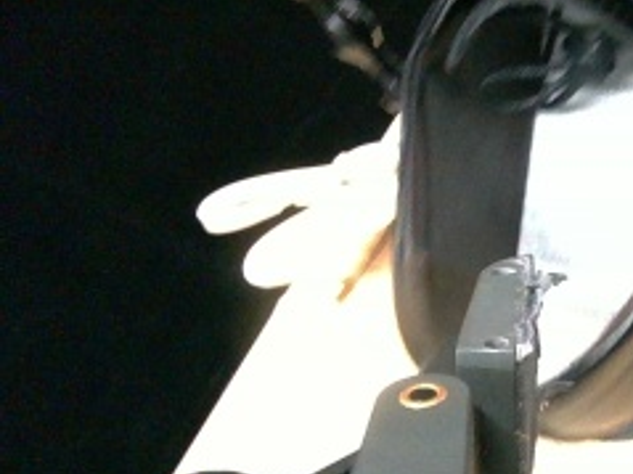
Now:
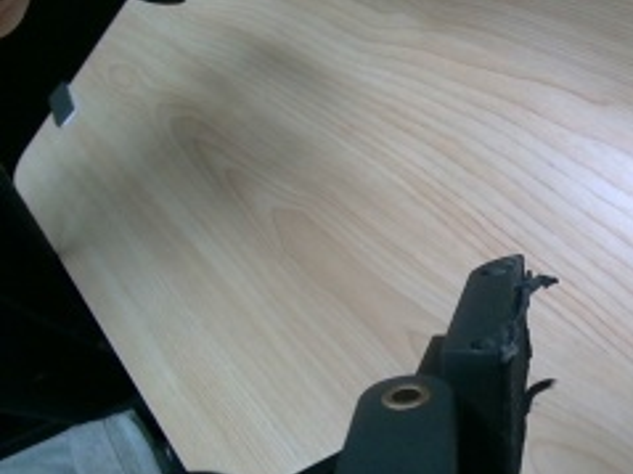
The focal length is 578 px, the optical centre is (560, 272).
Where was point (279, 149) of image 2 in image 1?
out of view
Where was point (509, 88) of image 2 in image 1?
out of view
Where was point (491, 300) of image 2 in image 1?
on the gripper
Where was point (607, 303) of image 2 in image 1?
out of view
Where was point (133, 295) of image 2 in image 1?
out of view
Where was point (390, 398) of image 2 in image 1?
on the gripper
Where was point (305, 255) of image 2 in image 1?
out of view
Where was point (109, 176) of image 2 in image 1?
out of view
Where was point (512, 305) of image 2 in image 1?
on the gripper
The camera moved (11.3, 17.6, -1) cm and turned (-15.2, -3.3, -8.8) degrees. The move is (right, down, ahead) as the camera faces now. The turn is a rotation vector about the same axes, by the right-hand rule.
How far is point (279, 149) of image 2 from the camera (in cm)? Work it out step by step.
Match in image 1: out of view, so can't triangulate
Estimated depth: about 33.0 cm
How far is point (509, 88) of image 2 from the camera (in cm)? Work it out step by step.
Match in image 1: out of view, so can't triangulate
Estimated depth: about 26.9 cm
